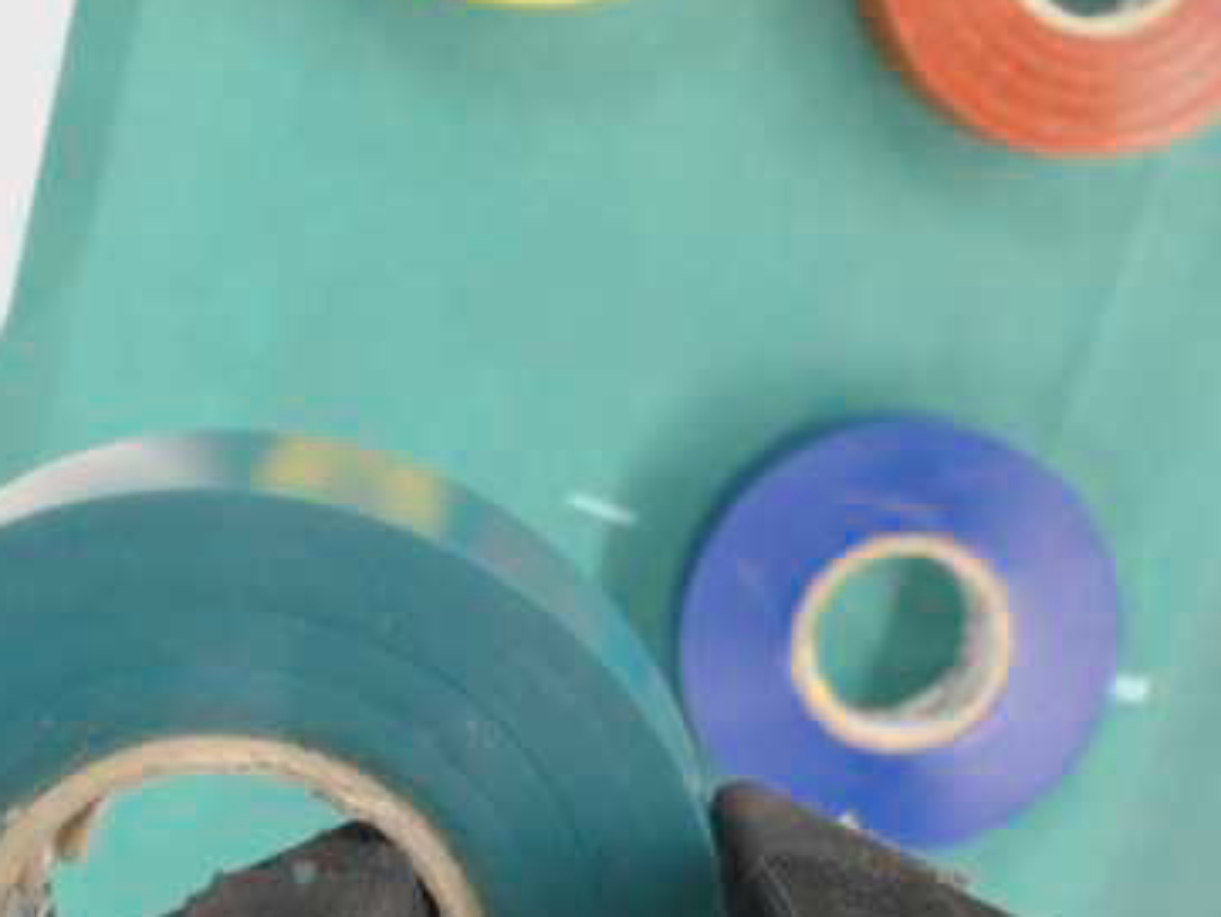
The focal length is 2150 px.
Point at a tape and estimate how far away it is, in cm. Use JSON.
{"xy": [938, 766], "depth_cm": 37.4}
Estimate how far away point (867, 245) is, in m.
0.368
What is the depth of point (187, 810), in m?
0.382
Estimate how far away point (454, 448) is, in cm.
37.1
